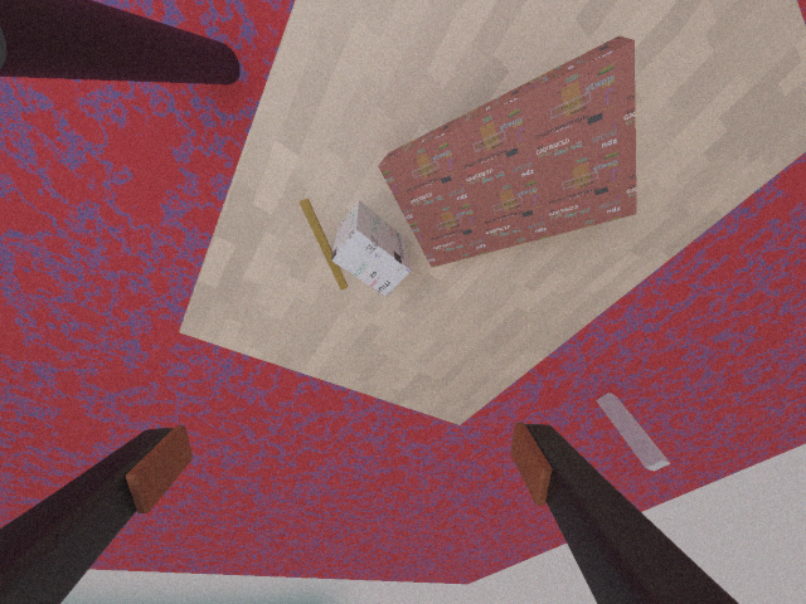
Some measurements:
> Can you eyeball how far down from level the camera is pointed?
54°
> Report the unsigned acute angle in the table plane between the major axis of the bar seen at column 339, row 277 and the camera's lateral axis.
75°
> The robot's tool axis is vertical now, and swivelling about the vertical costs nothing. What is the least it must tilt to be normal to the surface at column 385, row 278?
0°
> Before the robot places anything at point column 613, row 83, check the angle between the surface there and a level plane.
21°
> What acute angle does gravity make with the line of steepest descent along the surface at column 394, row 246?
0°
